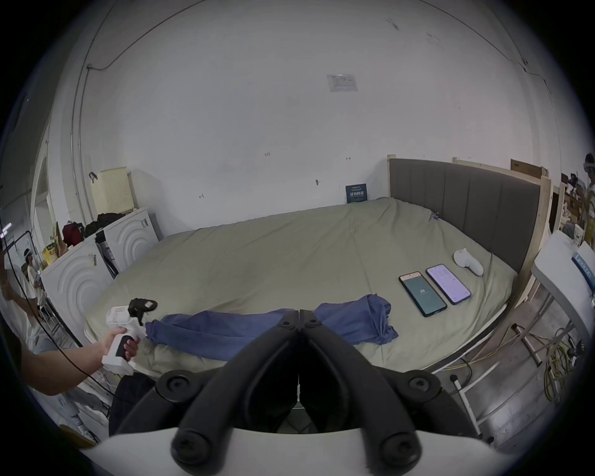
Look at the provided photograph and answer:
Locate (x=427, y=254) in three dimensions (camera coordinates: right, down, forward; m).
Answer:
(0.475, 0.058, 0.527)

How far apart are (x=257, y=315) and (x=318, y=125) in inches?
51.20

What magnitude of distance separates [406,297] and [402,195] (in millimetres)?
904

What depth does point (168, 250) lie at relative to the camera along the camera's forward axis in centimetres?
101.2

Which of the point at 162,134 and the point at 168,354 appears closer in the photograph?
the point at 168,354

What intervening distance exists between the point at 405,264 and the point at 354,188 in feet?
3.16

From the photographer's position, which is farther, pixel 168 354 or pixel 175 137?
pixel 175 137

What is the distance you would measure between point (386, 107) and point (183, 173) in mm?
1812

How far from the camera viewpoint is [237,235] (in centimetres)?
103.1

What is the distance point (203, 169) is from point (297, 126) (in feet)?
2.76

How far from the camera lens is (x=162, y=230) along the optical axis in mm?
1484

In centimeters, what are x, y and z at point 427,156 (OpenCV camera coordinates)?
(116.6, -73.2, 119.2)

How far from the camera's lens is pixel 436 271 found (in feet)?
1.44

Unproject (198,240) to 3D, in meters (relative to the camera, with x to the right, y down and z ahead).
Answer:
(-0.693, 0.012, 1.106)

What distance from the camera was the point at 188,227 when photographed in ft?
4.84

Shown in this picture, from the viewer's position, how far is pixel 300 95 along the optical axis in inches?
41.03

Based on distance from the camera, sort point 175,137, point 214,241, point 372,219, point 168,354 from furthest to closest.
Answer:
point 175,137
point 214,241
point 372,219
point 168,354

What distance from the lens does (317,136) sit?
1.18 meters

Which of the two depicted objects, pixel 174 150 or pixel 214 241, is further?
pixel 174 150

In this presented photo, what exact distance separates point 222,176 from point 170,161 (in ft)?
1.88

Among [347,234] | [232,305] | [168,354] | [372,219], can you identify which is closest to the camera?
[168,354]

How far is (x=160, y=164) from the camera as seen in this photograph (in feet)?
4.01

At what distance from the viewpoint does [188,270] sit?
724 mm
